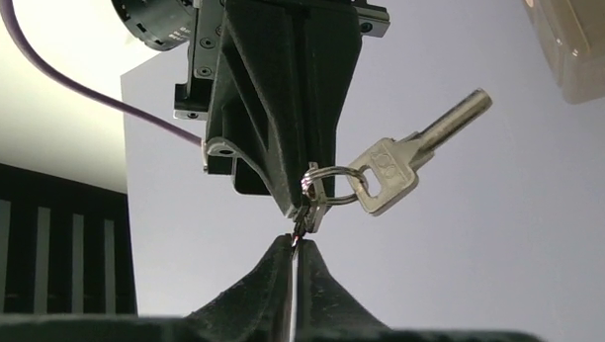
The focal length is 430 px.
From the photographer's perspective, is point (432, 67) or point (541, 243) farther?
point (432, 67)

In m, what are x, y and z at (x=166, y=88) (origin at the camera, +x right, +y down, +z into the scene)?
(-0.350, -0.212, 1.127)

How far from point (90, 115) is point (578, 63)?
1.585 meters

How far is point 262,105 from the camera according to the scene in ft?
0.526

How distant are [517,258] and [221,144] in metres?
0.612

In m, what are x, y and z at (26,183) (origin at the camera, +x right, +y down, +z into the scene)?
(-1.207, 0.055, 1.891)

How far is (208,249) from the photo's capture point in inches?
39.52

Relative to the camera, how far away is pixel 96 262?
2010 mm

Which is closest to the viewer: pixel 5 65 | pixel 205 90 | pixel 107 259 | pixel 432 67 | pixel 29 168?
pixel 205 90

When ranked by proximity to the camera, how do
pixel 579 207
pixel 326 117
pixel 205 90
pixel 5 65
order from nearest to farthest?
pixel 326 117
pixel 205 90
pixel 579 207
pixel 5 65

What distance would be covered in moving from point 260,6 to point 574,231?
0.658 metres

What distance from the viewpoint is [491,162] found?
0.712 m

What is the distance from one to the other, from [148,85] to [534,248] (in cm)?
99.3

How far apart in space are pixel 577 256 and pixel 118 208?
2.043m

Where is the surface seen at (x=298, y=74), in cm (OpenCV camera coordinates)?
(-0.1, -3.4, 15.4)

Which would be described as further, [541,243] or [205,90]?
[541,243]

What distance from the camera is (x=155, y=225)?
3.647ft

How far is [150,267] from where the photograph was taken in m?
1.097

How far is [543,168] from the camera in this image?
670 mm

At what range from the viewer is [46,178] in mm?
1960

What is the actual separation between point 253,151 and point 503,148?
0.628 meters

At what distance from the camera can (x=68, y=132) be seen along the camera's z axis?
5.563 feet

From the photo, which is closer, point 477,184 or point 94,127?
point 477,184
